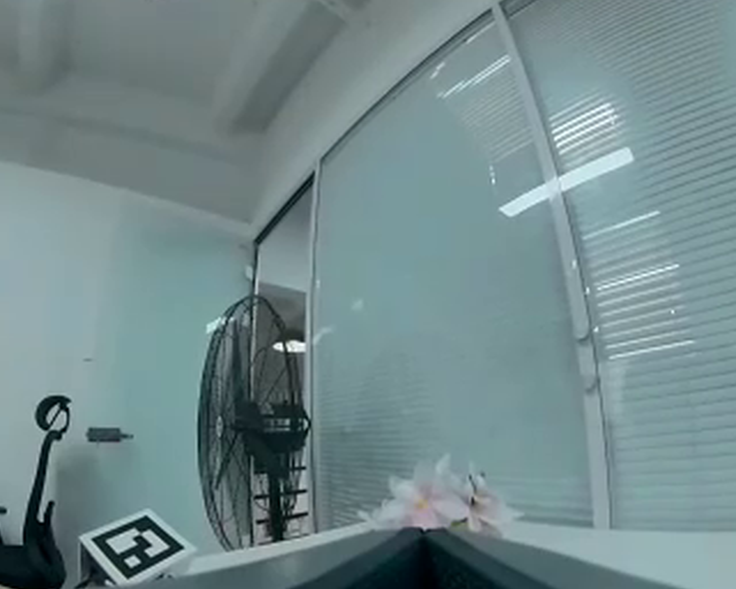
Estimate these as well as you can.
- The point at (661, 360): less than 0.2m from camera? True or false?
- false
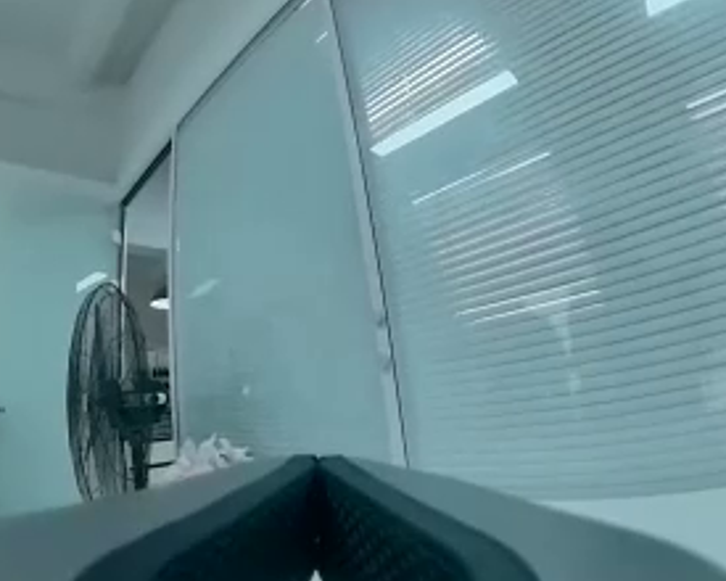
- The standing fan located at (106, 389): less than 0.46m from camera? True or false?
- false
